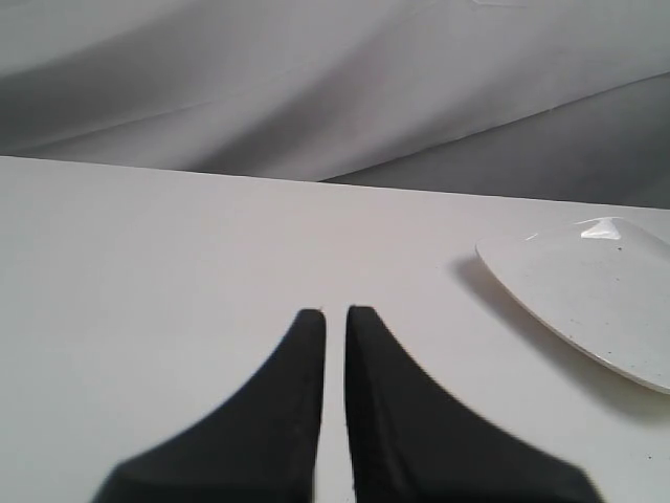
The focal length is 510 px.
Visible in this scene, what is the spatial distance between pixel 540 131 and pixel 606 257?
1.150 feet

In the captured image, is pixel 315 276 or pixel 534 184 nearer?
pixel 315 276

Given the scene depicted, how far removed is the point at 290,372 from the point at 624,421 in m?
0.347

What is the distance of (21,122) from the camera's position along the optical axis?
0.778 metres

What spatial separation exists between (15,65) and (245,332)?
58.4cm

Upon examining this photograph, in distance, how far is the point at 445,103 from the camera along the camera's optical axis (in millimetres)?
804

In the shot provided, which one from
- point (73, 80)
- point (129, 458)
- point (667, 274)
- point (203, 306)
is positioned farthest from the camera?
point (73, 80)

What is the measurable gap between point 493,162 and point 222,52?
463 millimetres

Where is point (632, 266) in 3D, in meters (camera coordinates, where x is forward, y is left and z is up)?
(0.515, -0.297, -0.038)

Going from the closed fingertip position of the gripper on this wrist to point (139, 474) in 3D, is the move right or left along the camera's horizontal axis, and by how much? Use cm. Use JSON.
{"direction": "left", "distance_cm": 2.2}

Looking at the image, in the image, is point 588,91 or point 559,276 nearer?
point 559,276

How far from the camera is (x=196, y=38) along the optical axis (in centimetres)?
71.4

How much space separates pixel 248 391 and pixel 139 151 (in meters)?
0.793

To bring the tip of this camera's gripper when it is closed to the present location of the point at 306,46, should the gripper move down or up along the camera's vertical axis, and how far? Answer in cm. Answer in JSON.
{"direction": "up", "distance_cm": 29.2}

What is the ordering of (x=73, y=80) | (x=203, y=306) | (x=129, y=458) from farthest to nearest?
(x=73, y=80), (x=203, y=306), (x=129, y=458)

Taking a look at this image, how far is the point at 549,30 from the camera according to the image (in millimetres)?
739

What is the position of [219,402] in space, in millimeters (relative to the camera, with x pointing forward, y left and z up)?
(337, 74, -114)

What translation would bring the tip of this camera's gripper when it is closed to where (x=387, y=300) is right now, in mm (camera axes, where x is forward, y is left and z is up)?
(328, -46, -31)

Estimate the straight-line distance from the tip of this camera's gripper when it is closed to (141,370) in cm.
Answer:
28.1

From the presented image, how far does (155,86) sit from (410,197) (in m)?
0.404

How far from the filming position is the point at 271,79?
76.0 cm

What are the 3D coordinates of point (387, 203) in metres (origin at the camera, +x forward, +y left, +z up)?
(0.607, -0.065, 0.029)

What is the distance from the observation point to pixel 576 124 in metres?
0.811

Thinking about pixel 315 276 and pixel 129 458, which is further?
pixel 315 276

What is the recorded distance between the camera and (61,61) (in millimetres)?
720

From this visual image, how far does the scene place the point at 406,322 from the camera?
0.423 metres

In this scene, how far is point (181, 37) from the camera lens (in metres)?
0.710
